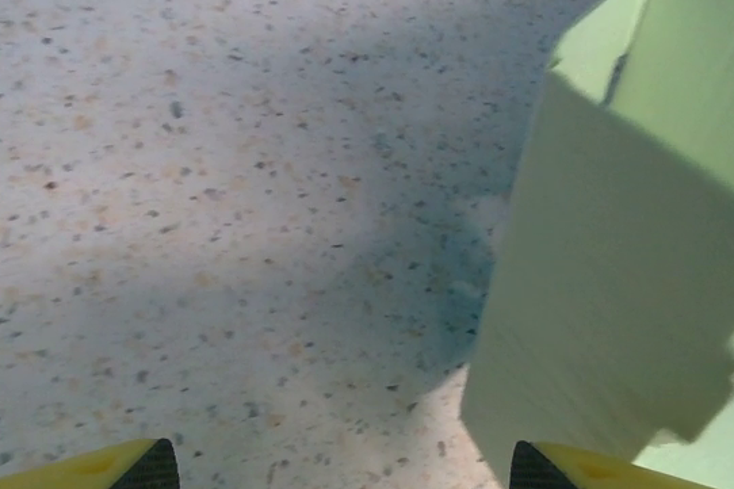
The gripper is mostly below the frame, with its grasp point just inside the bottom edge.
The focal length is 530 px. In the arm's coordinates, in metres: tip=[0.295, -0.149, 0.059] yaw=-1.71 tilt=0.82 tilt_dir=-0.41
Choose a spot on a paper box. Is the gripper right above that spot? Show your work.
Paper box: pixel (633, 270)
Spot straight below the gripper: (294, 460)
Error right in the picture ~ 0.034 m
Error up in the picture ~ 0.029 m
Picture right, in the arm's axes = (cos(yaw), sin(yaw)) = (cos(-1.71), sin(-1.71)) = (-0.139, -0.990)
Picture up, in the arm's axes = (-sin(yaw), cos(yaw)) = (0.990, -0.139)
Move = error right * picture right + error up * picture up = 0.034 * (-0.139, -0.990) + 0.029 * (0.990, -0.139) = (0.024, -0.038) m
Target = tip + move = (0.295, -0.149) + (0.024, -0.038) = (0.319, -0.187) m
Length of the move = sqrt(0.024**2 + (-0.038)**2) = 0.045 m
Lined up (within 0.02 m)? 0.045 >= 0.02, so no
